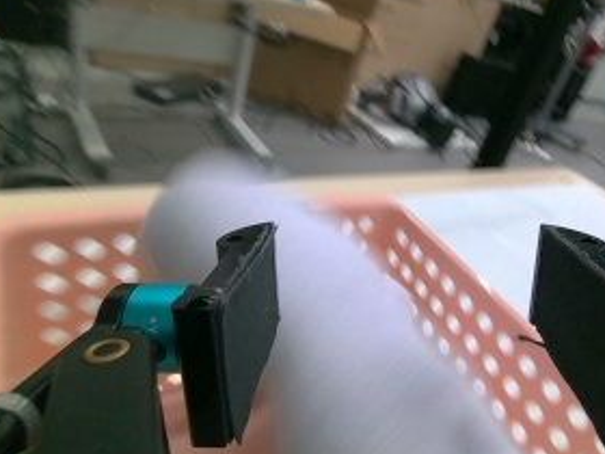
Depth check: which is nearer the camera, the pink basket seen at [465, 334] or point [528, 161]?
pink basket seen at [465, 334]
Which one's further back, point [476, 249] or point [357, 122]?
point [357, 122]
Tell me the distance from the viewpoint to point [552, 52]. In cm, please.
134
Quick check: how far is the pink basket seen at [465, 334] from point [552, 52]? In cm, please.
141
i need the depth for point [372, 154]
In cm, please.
229
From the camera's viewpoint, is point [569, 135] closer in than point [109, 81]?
No.
